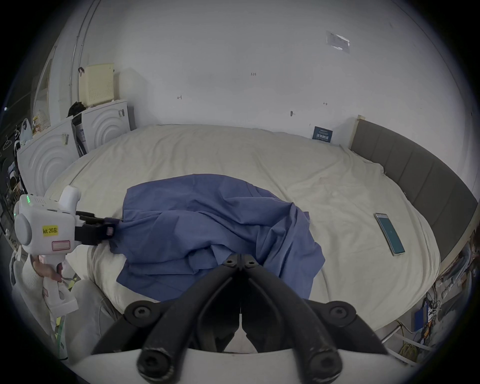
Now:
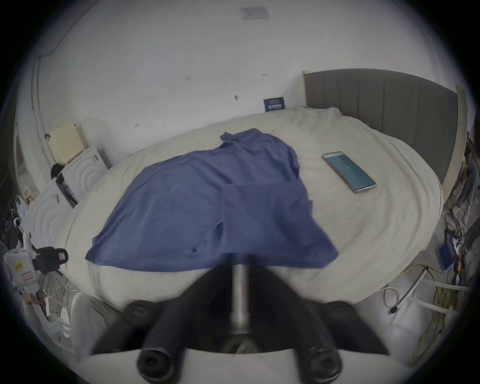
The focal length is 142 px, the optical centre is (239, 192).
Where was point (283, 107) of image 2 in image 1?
[328, 140]
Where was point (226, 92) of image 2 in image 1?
[284, 104]
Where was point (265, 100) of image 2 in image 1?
[316, 128]
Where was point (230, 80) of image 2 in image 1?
[292, 95]
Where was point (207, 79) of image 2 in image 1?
[271, 84]
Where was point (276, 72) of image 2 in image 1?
[335, 106]
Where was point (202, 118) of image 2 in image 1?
[251, 119]
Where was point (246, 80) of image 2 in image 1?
[307, 102]
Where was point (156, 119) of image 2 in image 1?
[202, 100]
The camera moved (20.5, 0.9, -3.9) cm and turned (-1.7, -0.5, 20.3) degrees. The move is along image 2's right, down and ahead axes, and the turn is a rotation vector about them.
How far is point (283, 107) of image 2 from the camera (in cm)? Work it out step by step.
Same point in image 1: (328, 140)
Lens distortion: too large to triangulate
Depth by eye ≈ 106.1 cm
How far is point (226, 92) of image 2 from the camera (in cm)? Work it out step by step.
Same point in image 1: (284, 104)
Lens distortion: too large to triangulate
Depth by eye ≈ 97.6 cm
